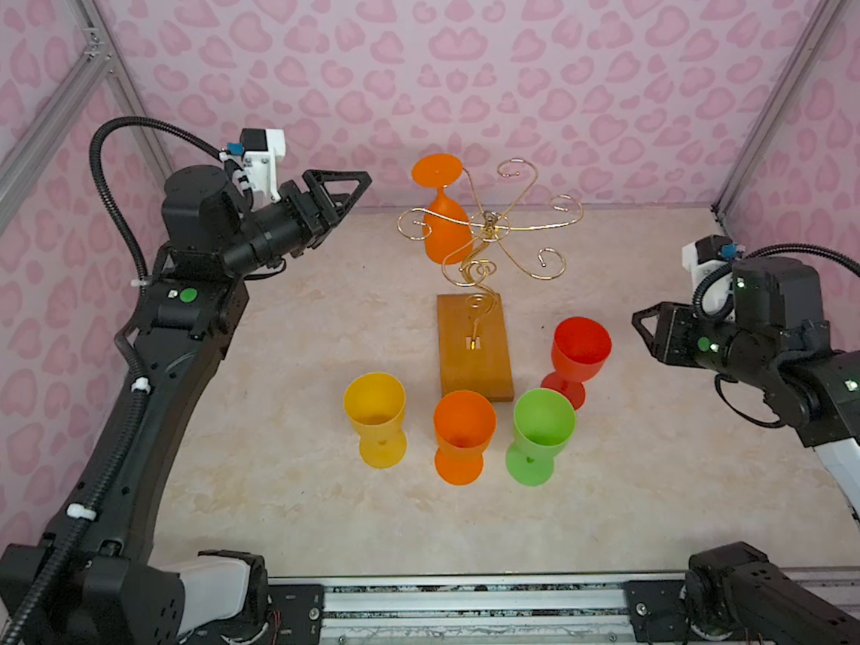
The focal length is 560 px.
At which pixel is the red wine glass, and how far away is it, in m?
(580, 344), 0.857 m
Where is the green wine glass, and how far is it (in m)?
(545, 423), 0.818 m
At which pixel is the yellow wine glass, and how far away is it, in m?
(376, 404), 0.836 m
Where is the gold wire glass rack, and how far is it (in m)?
(471, 270), 0.842 m
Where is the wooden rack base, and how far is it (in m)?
(474, 358), 0.990 m
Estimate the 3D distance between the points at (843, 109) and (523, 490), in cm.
80.9
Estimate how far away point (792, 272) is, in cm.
49.3
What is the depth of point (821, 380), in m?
0.449
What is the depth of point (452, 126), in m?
1.106
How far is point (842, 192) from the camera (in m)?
0.933
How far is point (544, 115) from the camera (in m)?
1.089
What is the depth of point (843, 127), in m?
0.930
